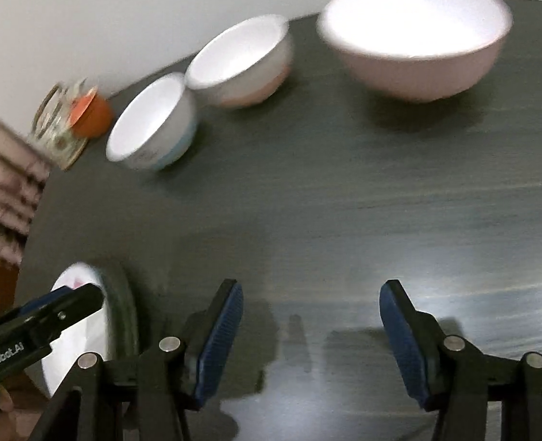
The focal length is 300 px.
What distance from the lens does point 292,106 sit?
280 mm

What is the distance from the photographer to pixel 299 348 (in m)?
0.184

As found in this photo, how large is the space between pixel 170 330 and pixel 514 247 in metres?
0.273

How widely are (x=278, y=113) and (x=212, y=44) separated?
13.3 cm

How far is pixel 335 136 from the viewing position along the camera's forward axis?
24.2 centimetres

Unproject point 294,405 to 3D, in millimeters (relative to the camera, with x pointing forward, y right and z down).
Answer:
(168, 11, 122)

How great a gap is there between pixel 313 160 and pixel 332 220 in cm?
5.8

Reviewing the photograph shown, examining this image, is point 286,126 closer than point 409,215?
No

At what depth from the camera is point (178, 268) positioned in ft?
0.853

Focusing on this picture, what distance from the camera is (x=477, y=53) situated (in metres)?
0.130

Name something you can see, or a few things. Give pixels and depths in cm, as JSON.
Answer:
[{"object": "plate", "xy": [81, 330], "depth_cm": 26.7}, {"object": "pink bowl", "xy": [418, 36], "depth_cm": 21.3}]

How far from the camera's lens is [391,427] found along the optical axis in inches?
5.36

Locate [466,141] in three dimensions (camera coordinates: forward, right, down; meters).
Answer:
(0.185, 0.147, -0.060)

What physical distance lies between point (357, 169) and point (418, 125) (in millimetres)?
64

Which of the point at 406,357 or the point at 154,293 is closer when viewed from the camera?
the point at 406,357

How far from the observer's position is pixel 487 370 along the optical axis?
58 millimetres

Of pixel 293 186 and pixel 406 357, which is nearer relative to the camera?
pixel 406 357

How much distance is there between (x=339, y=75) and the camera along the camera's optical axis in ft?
0.896
